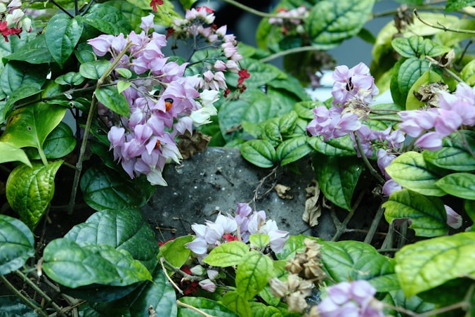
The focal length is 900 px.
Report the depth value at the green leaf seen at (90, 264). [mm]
~881 millimeters
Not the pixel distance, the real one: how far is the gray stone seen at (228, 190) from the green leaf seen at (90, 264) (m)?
~0.260 meters
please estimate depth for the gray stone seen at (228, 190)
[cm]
~108.2 centimeters
